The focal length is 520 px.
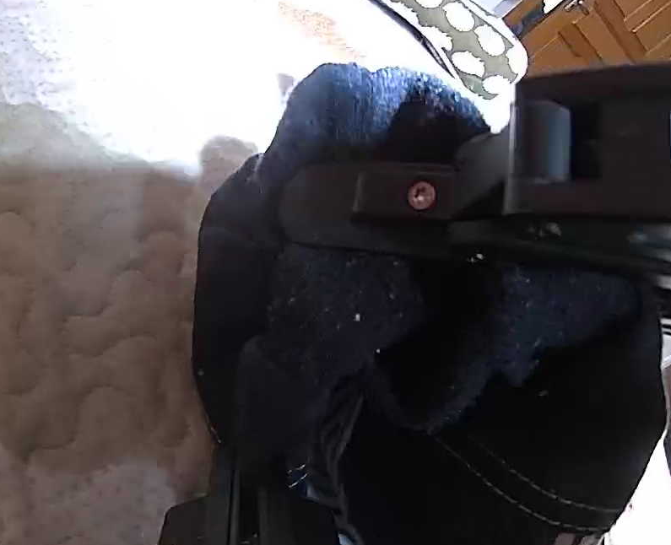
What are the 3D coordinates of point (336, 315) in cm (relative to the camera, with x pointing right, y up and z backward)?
(0.0, -0.8, -10.2)

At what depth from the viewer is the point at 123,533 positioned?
0.370 ft

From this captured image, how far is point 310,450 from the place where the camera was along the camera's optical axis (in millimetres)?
109

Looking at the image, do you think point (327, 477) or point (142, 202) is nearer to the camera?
point (327, 477)

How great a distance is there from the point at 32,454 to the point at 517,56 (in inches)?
27.43

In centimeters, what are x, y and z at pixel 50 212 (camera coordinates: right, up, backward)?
(-9.1, 2.1, -15.0)

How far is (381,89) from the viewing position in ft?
0.37

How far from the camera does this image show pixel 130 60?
212 millimetres

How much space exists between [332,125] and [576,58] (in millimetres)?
3069

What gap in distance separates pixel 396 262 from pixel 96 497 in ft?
0.31

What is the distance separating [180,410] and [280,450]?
0.05m

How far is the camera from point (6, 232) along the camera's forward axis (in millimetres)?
135

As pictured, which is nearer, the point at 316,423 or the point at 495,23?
the point at 316,423

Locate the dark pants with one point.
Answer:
(420, 363)

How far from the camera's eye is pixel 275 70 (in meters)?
0.31

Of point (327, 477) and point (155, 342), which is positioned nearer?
point (327, 477)

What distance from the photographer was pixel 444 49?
631 mm

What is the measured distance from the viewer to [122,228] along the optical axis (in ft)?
0.55
